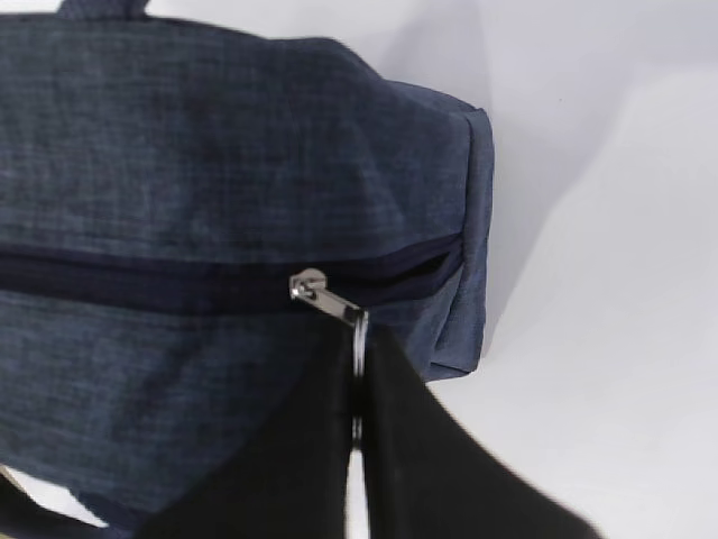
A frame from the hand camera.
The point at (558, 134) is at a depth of 27.2cm.
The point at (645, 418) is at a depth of 25.6cm.
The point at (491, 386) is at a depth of 28.3cm.
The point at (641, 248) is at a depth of 25.8cm.
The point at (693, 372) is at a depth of 24.9cm.
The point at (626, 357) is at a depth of 25.9cm.
